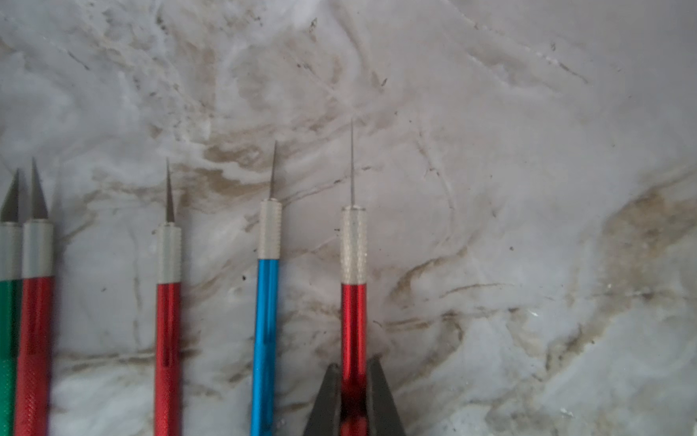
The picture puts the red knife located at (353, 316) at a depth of 0.091 m.
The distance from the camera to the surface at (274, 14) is 0.113 m.
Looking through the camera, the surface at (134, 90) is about 0.113 m away.
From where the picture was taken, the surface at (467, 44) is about 0.107 m away.
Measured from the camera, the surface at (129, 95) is 0.113 m away.
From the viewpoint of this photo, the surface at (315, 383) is 0.096 m away.
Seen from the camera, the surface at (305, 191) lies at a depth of 0.104 m.
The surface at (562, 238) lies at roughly 0.098 m from the camera.
